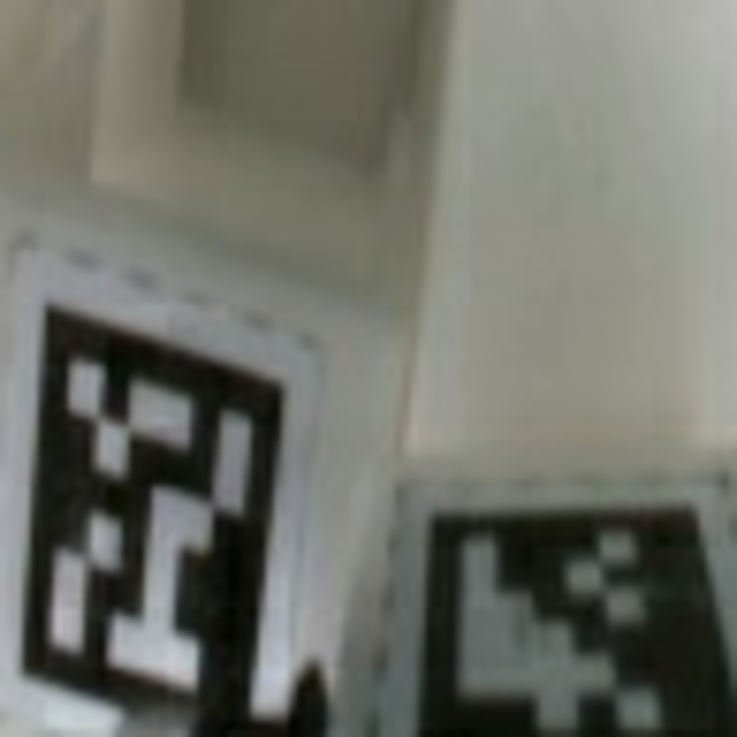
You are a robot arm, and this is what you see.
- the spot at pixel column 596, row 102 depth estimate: 9.3 centimetres.
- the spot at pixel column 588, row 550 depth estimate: 7.7 centimetres.
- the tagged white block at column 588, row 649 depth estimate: 7.2 centimetres.
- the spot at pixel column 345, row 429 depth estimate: 10.2 centimetres.
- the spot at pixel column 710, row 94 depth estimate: 9.1 centimetres.
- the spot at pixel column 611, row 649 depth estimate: 7.2 centimetres.
